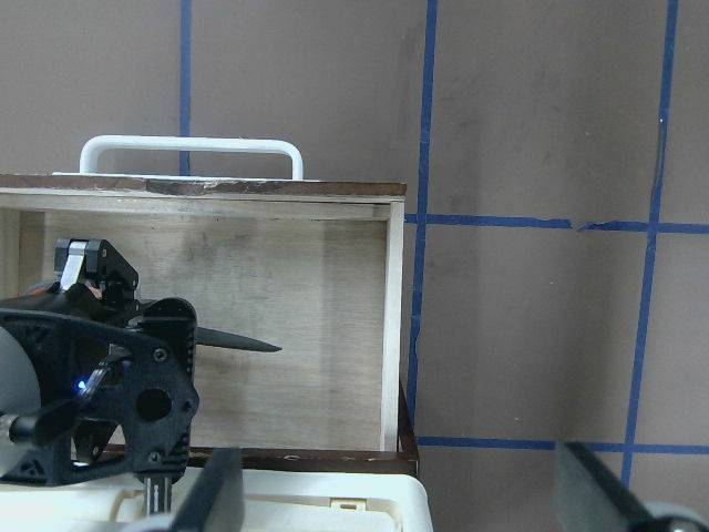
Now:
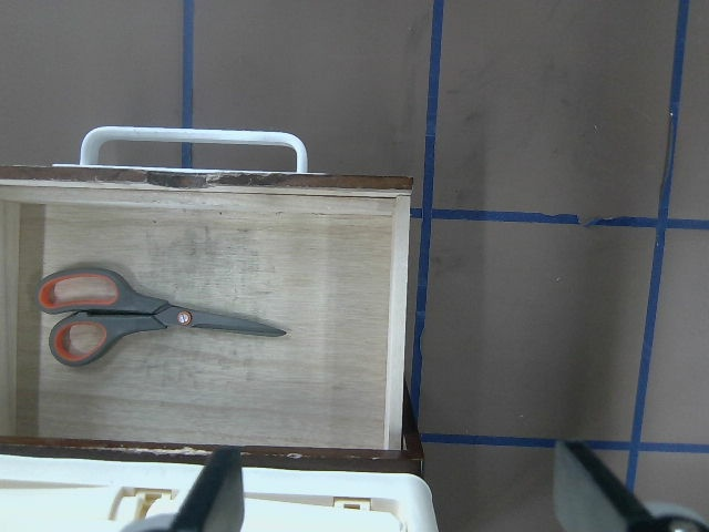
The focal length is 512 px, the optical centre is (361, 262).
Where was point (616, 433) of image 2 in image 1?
[610, 435]
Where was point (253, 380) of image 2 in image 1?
[250, 384]
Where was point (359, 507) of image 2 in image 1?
[355, 507]
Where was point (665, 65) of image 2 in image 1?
[654, 72]
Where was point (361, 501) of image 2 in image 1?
[358, 501]
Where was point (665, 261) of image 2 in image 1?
[656, 264]
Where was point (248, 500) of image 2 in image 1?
[247, 501]
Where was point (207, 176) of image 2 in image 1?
[205, 184]
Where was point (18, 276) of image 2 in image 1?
[18, 283]
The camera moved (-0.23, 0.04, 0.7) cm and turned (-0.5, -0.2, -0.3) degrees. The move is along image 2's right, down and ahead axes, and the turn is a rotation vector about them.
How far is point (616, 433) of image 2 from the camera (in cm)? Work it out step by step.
Same point in image 1: (610, 435)
Lens distortion: small
Without the rotation = (610, 435) rotated by (0.5, 0.2, 0.3) degrees = (611, 432)
Shift in x = 611 - 616 = -5 px, too small to triangulate
Estimated depth: about 54.0 cm
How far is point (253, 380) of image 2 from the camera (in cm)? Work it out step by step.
Same point in image 1: (250, 384)
Lens distortion: small
Without the rotation = (250, 384) rotated by (0.5, 0.2, 0.3) degrees = (251, 379)
Shift in x = 251 - 253 = -2 px, too small to triangulate
Estimated depth: about 41.5 cm
